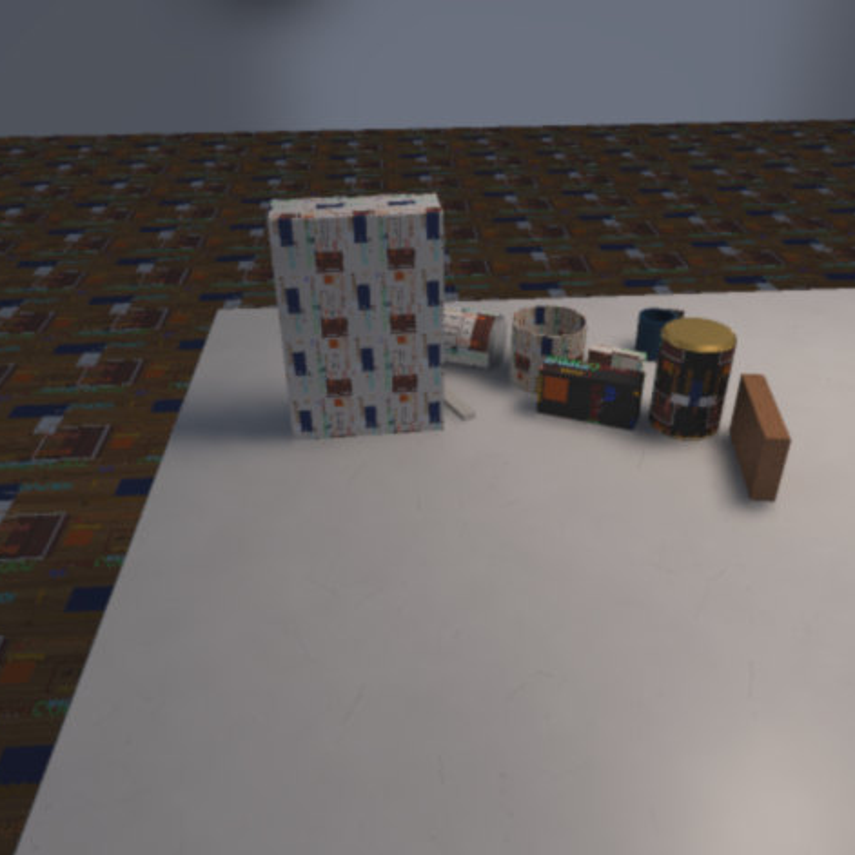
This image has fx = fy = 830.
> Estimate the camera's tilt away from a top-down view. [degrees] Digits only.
58
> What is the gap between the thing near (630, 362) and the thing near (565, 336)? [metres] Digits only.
0.020
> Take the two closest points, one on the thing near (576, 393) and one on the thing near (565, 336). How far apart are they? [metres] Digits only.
0.007
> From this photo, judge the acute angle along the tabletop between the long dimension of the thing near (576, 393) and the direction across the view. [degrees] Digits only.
22
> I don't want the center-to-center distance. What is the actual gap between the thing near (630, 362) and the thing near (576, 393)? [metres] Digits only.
0.091
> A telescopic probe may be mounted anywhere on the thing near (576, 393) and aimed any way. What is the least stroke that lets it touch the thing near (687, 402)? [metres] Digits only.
0.010
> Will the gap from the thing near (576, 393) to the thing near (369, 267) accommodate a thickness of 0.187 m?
no
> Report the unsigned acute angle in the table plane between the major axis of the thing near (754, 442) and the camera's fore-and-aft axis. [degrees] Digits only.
9
